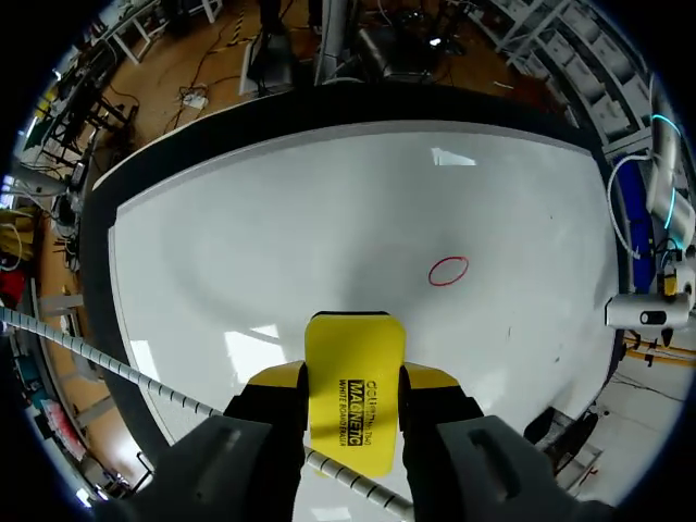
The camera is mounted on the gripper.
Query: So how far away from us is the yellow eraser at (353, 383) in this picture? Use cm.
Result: Its depth is about 9.4 centimeters.
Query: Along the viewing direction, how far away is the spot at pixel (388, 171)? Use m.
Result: The depth is 0.196 meters.
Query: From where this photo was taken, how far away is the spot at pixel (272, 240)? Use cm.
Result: That's 18.5 centimeters.
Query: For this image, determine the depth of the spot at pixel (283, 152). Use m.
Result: 0.187 meters.
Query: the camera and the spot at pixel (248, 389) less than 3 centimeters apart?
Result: No
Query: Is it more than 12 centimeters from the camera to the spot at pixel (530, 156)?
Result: Yes
